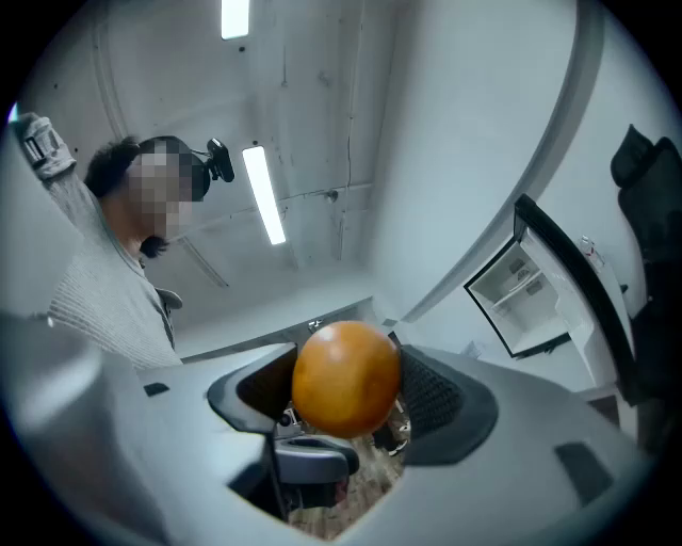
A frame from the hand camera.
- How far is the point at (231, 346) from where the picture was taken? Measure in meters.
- about 2.19m
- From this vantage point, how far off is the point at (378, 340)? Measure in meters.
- about 0.08m
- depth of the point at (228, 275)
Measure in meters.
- about 2.64m
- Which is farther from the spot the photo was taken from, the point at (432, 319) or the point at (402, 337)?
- the point at (402, 337)
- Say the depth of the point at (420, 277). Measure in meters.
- about 1.99m
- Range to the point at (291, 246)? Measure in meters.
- about 2.72m
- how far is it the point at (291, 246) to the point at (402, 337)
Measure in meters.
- about 2.53m
